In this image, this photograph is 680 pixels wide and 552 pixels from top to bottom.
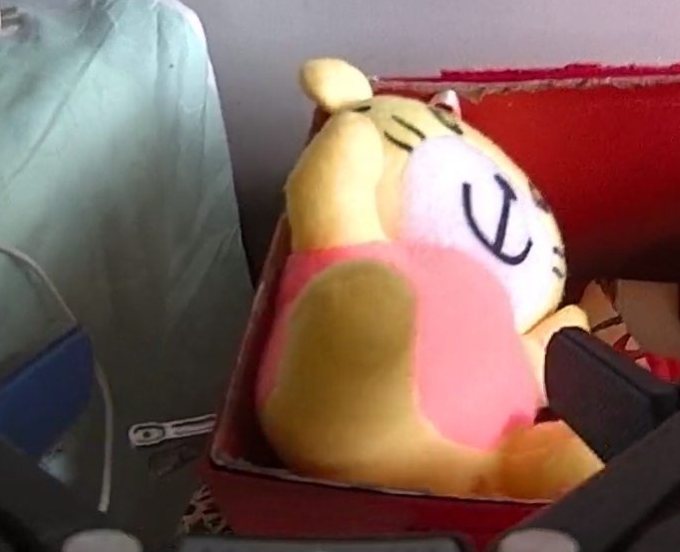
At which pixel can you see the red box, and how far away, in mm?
[653,127], 299 mm

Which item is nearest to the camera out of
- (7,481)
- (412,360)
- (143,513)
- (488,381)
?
(7,481)

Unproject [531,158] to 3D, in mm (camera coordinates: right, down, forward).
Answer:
(87, -52, 325)

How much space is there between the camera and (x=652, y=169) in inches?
12.35

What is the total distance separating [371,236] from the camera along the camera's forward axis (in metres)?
0.241

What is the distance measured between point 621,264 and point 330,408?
0.225 m

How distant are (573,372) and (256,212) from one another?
0.479 meters

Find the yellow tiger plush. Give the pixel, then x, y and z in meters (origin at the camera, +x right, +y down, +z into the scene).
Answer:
(403, 287), at (0.016, 0.003, 0.186)

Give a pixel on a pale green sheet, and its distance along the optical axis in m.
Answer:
[62,165], 0.358 m

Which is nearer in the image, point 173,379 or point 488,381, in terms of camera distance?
point 488,381

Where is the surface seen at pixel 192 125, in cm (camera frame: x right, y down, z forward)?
(-9.1, -9.2, 44.5)

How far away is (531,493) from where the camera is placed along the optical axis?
199mm

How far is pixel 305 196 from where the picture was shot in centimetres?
24.3

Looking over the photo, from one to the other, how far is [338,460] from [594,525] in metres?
0.131

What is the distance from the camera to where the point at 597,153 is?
0.315 m

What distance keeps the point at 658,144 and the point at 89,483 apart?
0.316 meters

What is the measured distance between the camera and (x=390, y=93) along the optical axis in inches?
12.39

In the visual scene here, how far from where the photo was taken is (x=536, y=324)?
0.281 meters

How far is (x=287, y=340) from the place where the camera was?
0.200 metres

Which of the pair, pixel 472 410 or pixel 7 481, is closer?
pixel 7 481
